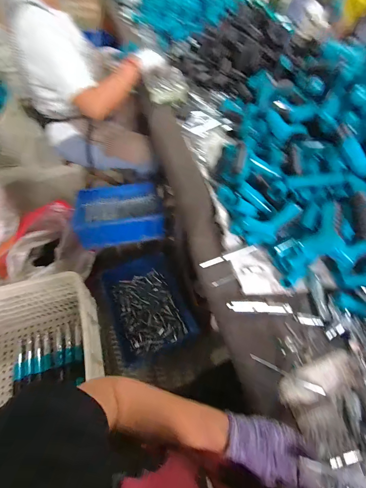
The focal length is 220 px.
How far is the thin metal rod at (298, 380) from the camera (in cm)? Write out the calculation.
Opposite edges: (252, 358), (326, 393)
Physical size ~ 14.9 cm
Size in the image = sqrt((326 - 252)**2 + (393 - 358)**2) = 82 px
Distance = focal length * physical size / size in the image = 220 * 14.9 / 82 = 40.0 cm
